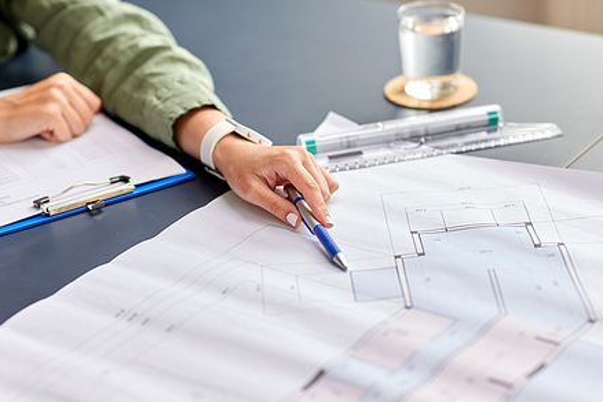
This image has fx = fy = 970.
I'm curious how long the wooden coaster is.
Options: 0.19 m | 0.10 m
0.10 m
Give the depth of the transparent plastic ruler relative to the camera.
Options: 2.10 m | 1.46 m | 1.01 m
1.01 m
